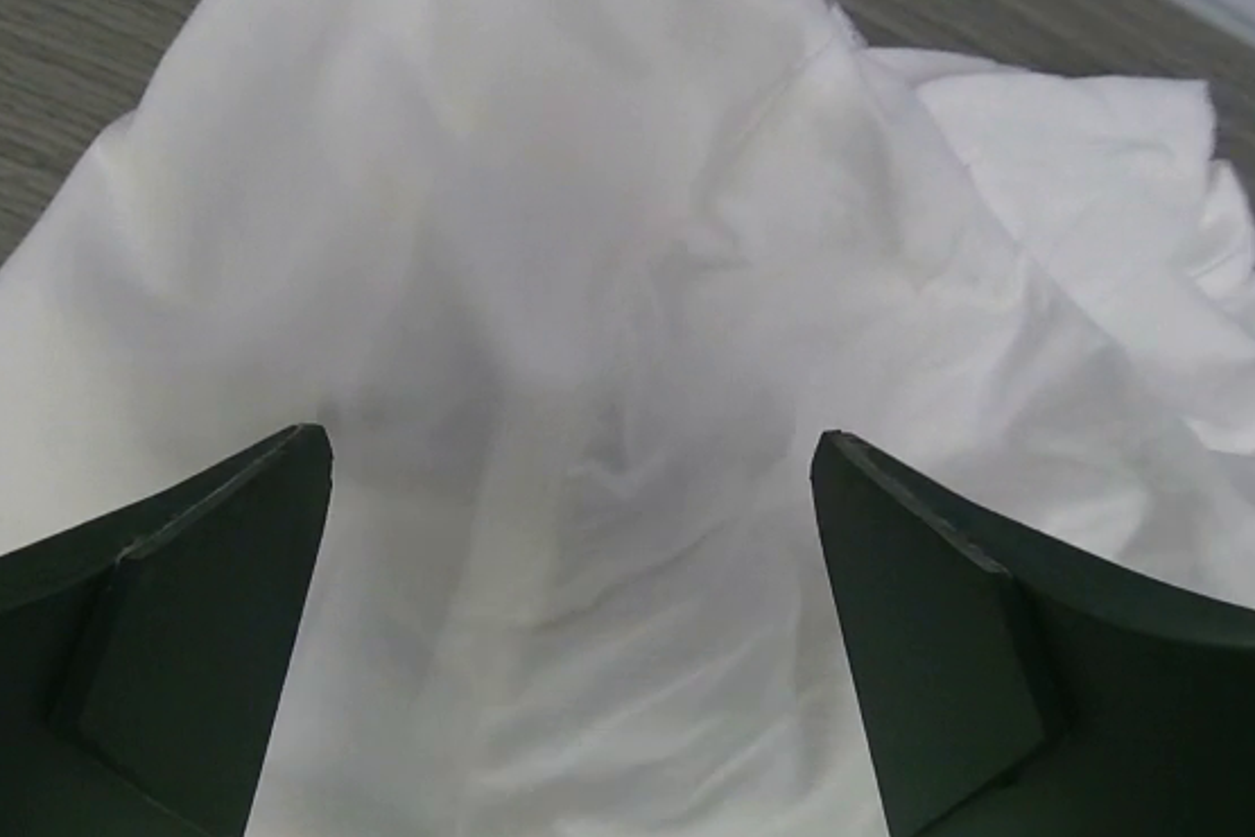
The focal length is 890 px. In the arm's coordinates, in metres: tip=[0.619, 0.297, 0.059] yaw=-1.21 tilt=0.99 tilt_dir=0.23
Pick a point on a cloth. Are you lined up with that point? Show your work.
Cloth: pixel (516, 177)
Where the gripper would land if lowered straight down: (555, 453)
Gap right in the picture ≈ -0.008 m
Gap up in the picture ≈ 0.050 m
Picture right, in the arm's axes = (cos(yaw), sin(yaw)) = (cos(-1.21), sin(-1.21)) = (0.353, -0.936)
Picture up, in the arm's axes = (-sin(yaw), cos(yaw)) = (0.936, 0.353)
Move = gap right · picture right + gap up · picture up = -0.008 · (0.353, -0.936) + 0.050 · (0.936, 0.353) = (0.044, 0.025) m
Goal = tip + move = (0.619, 0.297) + (0.044, 0.025) = (0.663, 0.322) m
Length of the move = √(0.044² + 0.025²) = 0.051 m
Lined up (within 0.02 m)? 0.051 ≥ 0.02, so no
